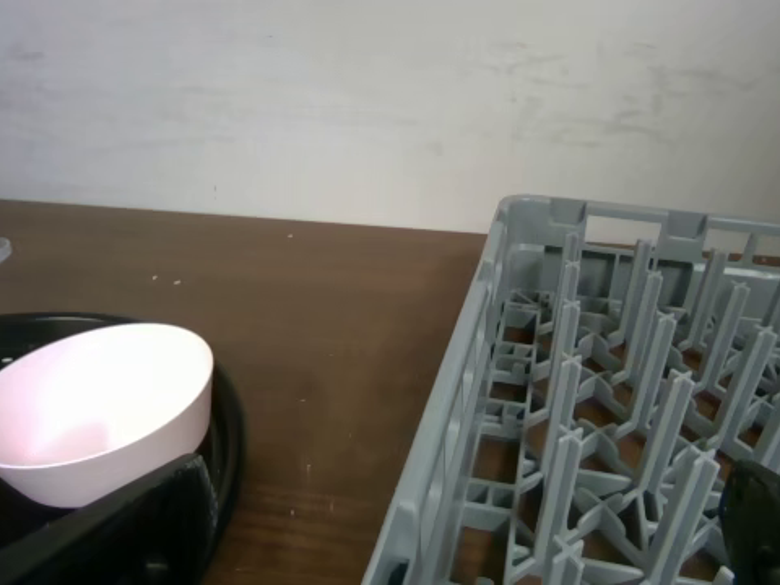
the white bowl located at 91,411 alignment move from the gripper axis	23.5 cm to the left, 13.6 cm down
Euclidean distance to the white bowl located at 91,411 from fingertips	33.5 cm
